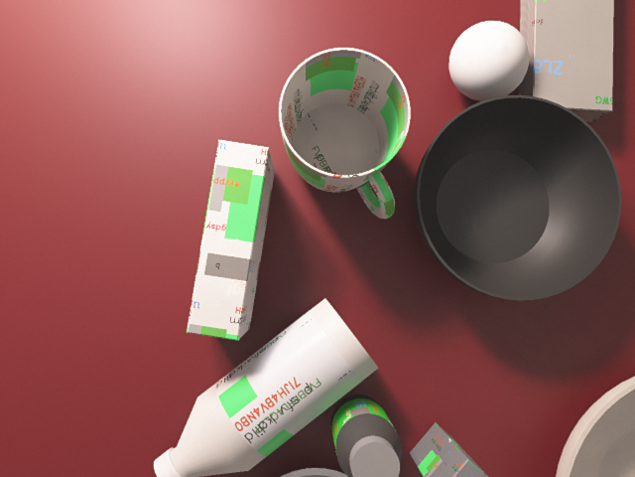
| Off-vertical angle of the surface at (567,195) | 42 degrees |
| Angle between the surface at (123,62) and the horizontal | 0 degrees |
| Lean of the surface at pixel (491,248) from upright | 90 degrees |
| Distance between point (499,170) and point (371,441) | 241 mm |
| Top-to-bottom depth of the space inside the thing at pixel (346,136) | 96 mm |
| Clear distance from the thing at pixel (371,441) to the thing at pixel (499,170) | 109 mm |
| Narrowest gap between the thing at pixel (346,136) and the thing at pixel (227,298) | 11 mm |
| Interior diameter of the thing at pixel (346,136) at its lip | 82 mm |
